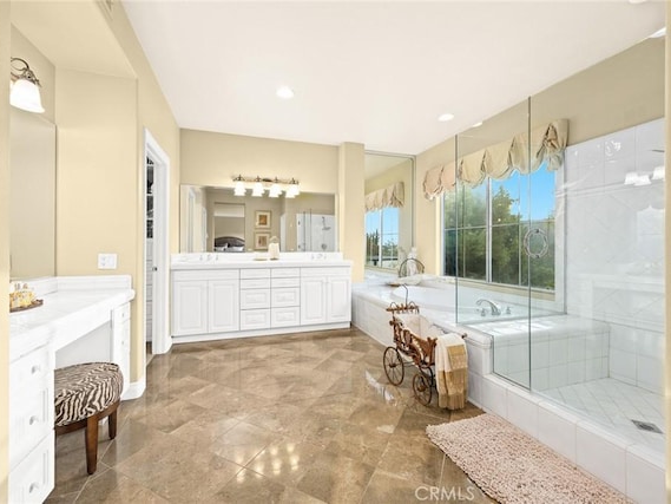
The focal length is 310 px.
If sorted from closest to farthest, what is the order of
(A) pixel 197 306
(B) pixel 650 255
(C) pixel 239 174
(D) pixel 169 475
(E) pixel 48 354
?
(E) pixel 48 354, (D) pixel 169 475, (B) pixel 650 255, (A) pixel 197 306, (C) pixel 239 174

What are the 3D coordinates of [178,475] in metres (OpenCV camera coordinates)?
(-0.78, 1.10, 1.53)

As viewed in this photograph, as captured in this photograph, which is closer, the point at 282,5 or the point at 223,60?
the point at 282,5

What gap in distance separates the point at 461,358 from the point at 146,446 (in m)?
2.02

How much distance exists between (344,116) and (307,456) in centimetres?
327

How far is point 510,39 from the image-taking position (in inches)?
88.0

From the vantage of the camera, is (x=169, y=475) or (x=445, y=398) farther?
(x=445, y=398)

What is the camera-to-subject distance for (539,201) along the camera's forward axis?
109 inches

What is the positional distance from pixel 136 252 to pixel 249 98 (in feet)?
6.21

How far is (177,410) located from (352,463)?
1.28 metres

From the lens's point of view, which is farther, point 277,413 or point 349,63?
point 349,63

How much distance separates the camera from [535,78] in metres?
2.72

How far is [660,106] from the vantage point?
2.22 m

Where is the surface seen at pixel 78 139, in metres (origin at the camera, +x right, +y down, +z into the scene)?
(-1.78, -0.78, 2.12)

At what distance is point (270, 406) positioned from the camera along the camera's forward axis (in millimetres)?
2186

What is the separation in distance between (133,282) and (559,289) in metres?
3.35

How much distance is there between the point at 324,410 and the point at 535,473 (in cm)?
121

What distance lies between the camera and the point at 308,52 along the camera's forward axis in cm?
239

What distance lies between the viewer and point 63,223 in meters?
2.11

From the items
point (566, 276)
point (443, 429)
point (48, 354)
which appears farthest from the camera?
point (566, 276)

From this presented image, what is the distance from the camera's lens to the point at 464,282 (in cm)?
294

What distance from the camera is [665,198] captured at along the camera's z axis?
883 millimetres

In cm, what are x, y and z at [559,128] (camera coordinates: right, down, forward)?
(202, -112, 283)
